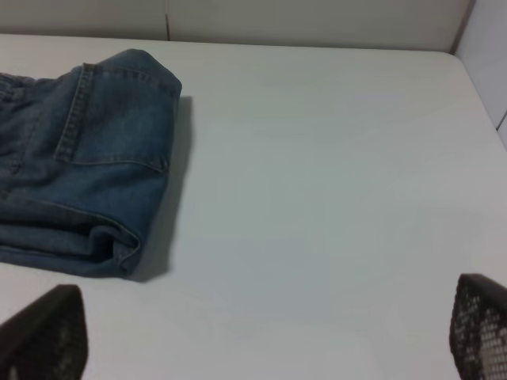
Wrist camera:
Are my fingertips within 20 cm of the shorts @ (88, 173)?
[1] Yes
[2] No
2
